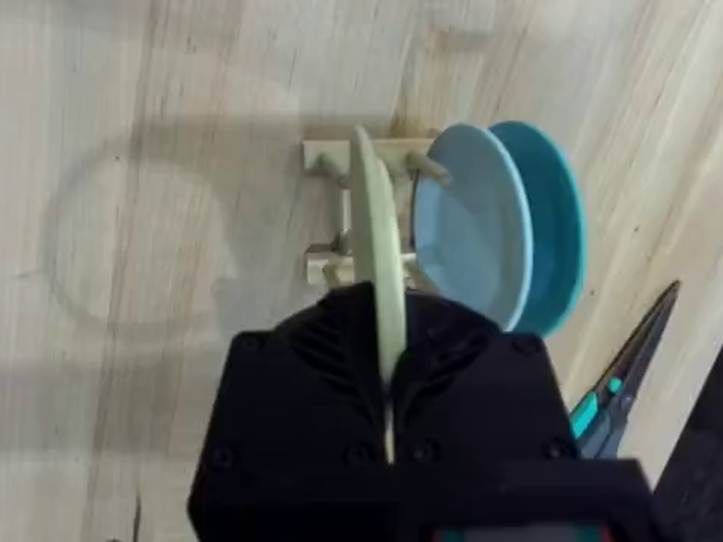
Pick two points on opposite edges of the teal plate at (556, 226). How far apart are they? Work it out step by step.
Physical size ≈ 9.5 cm
Edges: (530, 125), (556, 327)
Apparent size = √((556 − 530)² + (327 − 125)²) = 204 px
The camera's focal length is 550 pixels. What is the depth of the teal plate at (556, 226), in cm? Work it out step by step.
Depth = focal length × physical size / apparent size = 550 × 9.5 / 204 = 25.6 cm
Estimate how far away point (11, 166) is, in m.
0.283
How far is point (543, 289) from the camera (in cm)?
25.8
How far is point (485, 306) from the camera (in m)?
0.271
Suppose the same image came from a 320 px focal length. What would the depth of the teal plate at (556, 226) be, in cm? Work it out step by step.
Depth = focal length × physical size / apparent size = 320 × 9.5 / 204 = 14.9 cm
